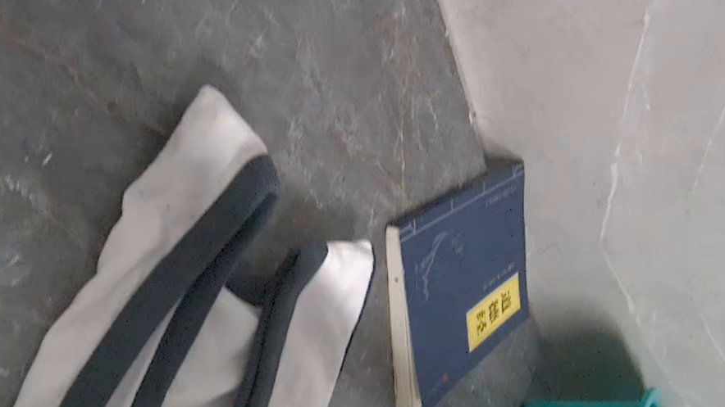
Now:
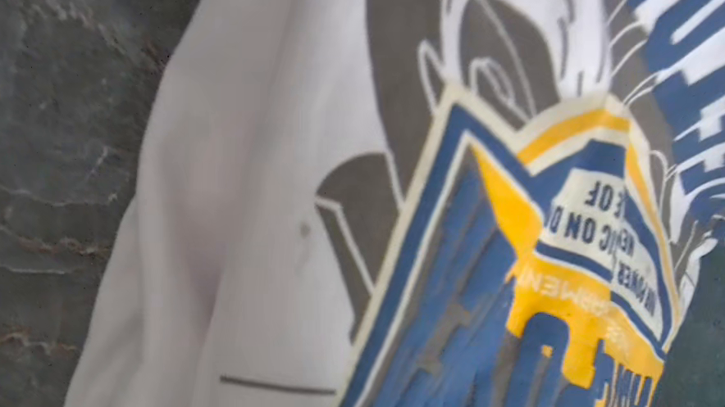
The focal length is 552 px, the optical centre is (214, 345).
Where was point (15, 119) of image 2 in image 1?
out of view
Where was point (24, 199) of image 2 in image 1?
out of view
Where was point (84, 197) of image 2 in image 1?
out of view
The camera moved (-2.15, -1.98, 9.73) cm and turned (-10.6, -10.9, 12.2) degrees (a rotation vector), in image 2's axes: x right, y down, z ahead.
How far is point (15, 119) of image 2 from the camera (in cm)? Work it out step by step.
In image 1: out of view, so can't triangulate
Estimated depth ≈ 10.4 cm
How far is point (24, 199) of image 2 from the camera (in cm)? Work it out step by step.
In image 1: out of view, so can't triangulate
Estimated depth ≈ 10.7 cm
